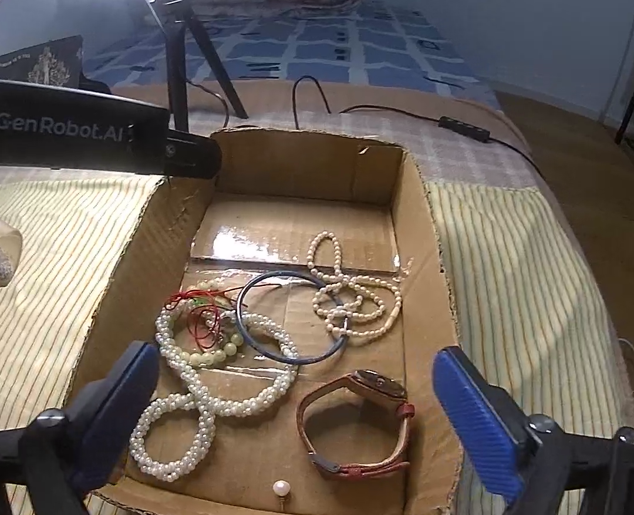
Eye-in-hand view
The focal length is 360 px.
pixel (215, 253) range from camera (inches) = 10.2
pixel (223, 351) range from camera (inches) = 8.2
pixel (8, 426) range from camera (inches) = 6.2
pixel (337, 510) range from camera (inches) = 6.1
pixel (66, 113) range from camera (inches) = 2.6
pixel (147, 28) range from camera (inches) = 35.7
